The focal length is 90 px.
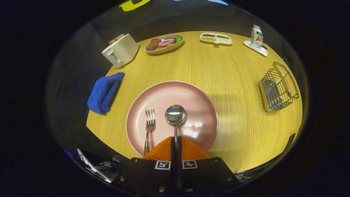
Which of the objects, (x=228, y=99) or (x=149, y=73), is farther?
(x=149, y=73)

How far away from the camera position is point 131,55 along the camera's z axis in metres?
0.341

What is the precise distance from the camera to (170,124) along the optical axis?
0.169m

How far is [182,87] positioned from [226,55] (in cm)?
22.5

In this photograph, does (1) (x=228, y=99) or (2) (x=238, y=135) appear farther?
(1) (x=228, y=99)

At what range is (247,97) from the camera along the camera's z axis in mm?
171

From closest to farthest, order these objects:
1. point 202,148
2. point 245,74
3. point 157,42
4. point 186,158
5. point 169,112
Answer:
point 186,158, point 202,148, point 169,112, point 245,74, point 157,42

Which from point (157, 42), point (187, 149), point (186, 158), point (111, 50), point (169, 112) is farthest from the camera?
point (157, 42)

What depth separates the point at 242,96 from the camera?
0.175 m

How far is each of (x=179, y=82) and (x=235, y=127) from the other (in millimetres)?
168

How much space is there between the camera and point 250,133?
0.441 ft

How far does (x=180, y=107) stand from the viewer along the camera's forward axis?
177mm

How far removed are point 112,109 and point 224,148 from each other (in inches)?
13.89

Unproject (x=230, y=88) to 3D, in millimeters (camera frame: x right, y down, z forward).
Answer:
(133, -40, 192)

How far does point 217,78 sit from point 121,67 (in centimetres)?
45.5

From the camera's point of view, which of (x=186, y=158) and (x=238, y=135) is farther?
(x=238, y=135)

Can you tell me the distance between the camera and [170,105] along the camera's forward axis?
0.201 meters

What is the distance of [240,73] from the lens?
201mm

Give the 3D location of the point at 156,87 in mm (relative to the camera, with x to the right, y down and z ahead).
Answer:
(-50, -39, 208)

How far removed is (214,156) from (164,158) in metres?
0.119

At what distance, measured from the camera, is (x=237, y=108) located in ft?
0.550

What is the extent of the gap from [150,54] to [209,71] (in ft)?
0.942

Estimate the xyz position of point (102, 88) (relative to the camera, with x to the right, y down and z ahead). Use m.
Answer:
(-0.263, -0.055, 0.229)
